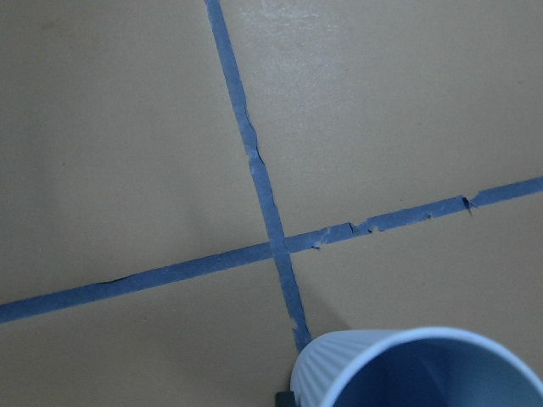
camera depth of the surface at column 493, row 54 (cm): 28.6
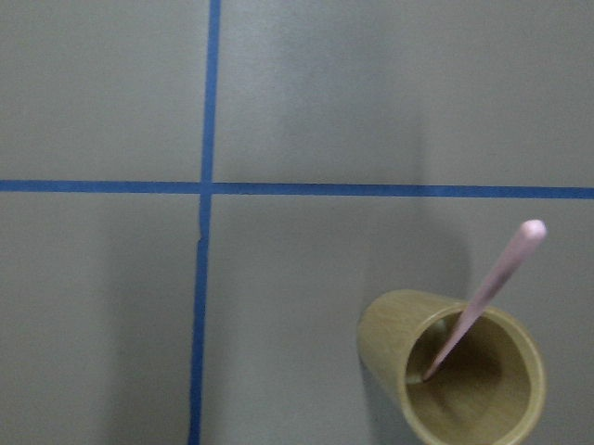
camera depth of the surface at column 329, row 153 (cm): 37.2
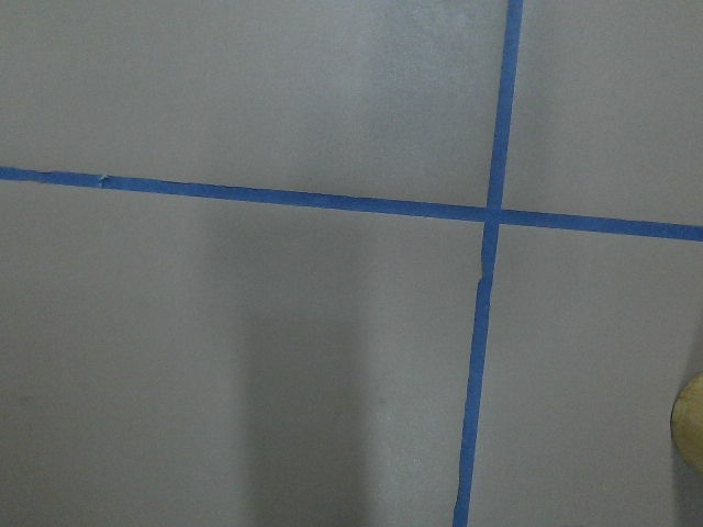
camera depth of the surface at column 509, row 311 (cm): 35.0
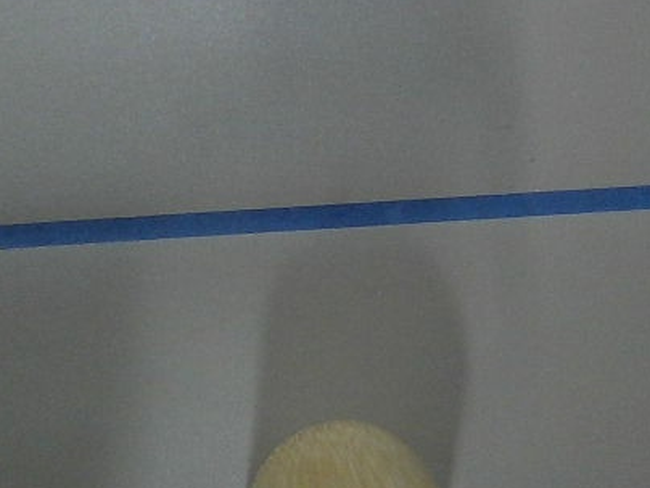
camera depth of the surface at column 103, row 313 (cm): 30.9
